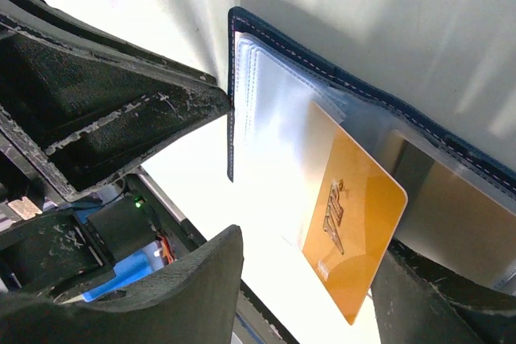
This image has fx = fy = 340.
The orange-yellow credit card lies to the gripper's right.
Measured from the camera, the orange-yellow credit card is 11.9 centimeters away.
